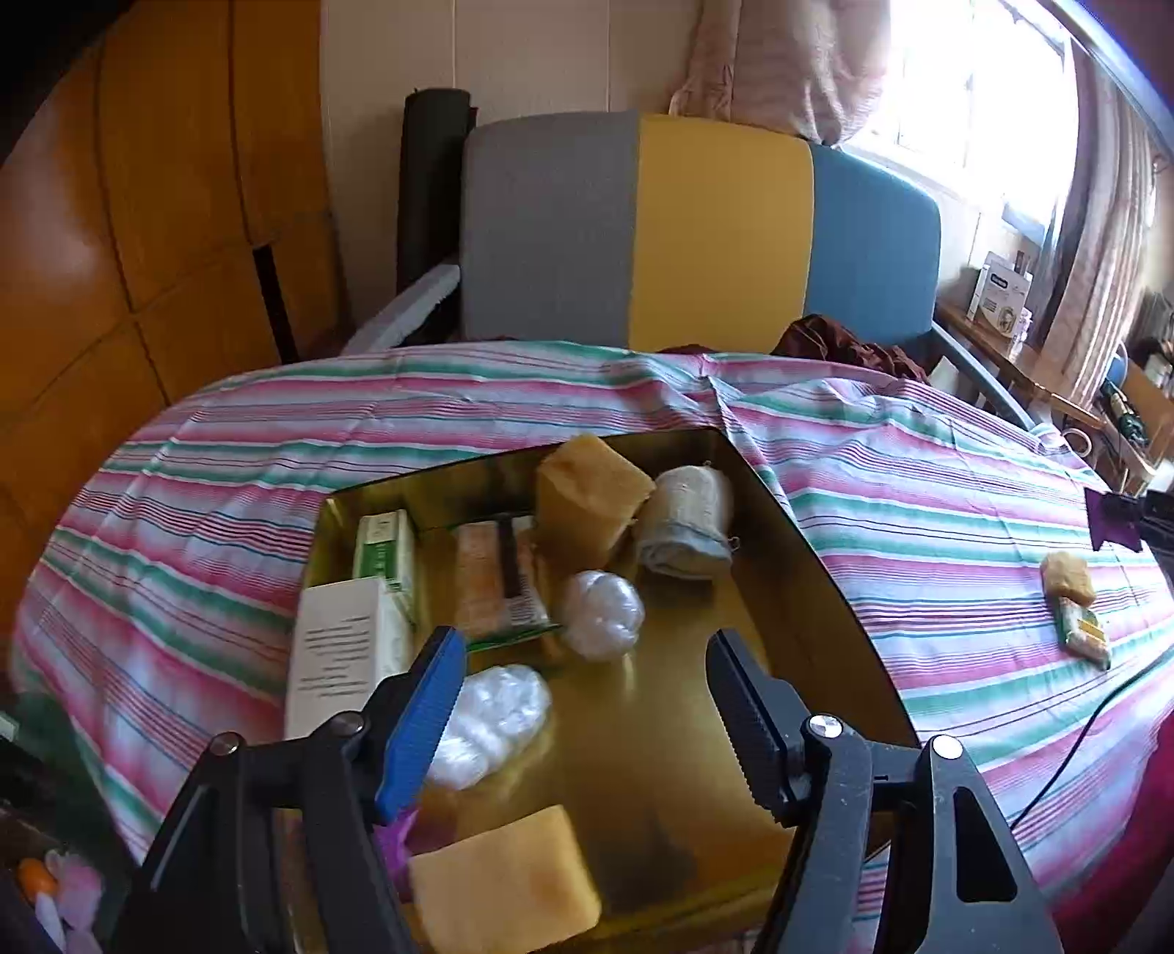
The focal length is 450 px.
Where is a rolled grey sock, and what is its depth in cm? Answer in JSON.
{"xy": [687, 522], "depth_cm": 25.6}
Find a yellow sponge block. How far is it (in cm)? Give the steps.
Pixel: (588, 496)
Opposite edges: (535, 478), (624, 532)
Apparent size = √((624 − 535)² + (532 − 478)²) = 104 px
Real size ≈ 5.7 cm
Depth = focal length × real size / apparent size = 450 × 5.7 / 104 = 24.7 cm
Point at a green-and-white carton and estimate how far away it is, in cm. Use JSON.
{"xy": [386, 547], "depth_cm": 25.8}
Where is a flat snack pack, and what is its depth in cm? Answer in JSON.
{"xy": [500, 580], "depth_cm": 24.4}
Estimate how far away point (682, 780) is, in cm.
19.3
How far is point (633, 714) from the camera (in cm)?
21.9
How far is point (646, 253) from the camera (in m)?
0.81
